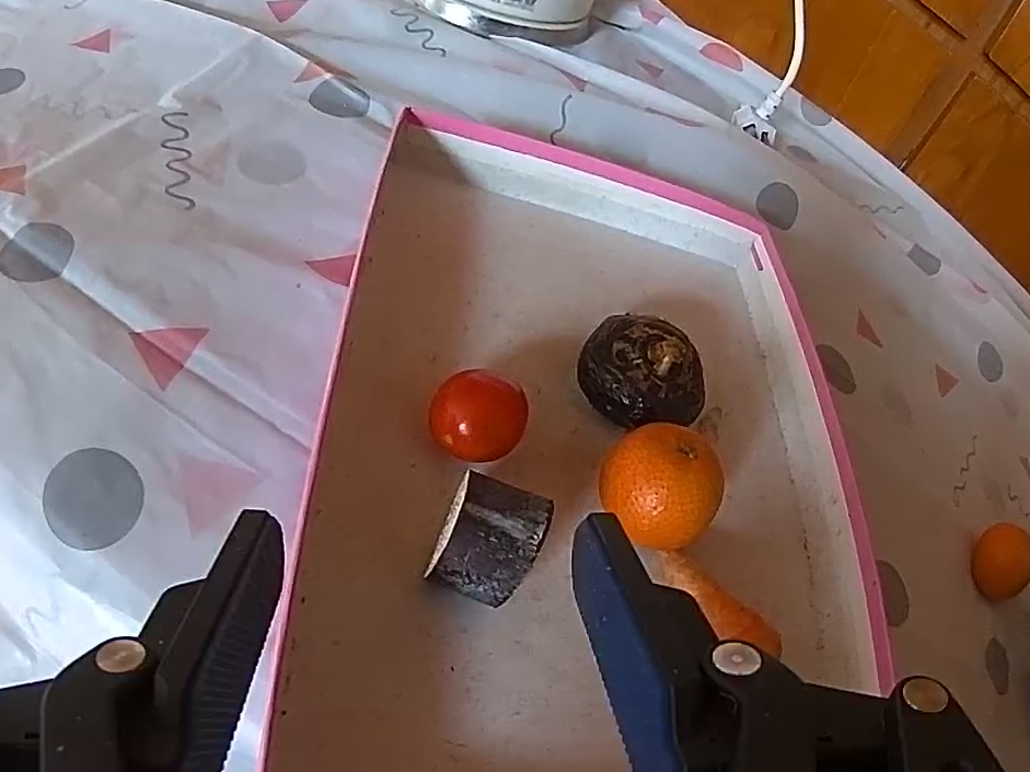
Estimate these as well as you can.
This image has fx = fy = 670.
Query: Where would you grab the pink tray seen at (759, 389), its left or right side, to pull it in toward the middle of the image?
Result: left
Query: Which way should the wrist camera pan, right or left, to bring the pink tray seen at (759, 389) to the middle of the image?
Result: right
